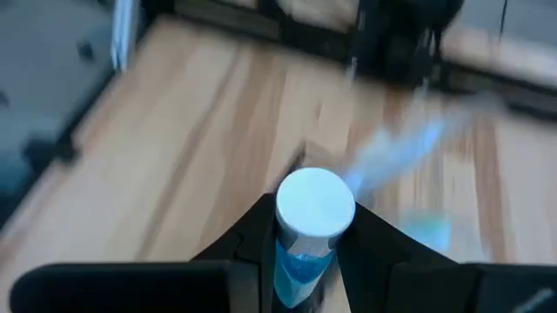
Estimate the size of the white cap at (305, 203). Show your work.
True size ~ 2.3 cm
Opposite edges: (276, 203), (354, 203)
Size in the image = 354 - 276 = 78 px
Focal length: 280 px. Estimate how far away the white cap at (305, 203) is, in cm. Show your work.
Depth = focal length * true size / size in the image = 280 * 2.3 / 78 = 8.3 cm
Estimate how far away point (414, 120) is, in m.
0.404
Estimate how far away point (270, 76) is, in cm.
41.5
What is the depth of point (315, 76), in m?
0.424
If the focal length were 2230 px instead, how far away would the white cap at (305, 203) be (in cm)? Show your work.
Depth = focal length * true size / size in the image = 2230 * 2.3 / 78 = 65.8 cm
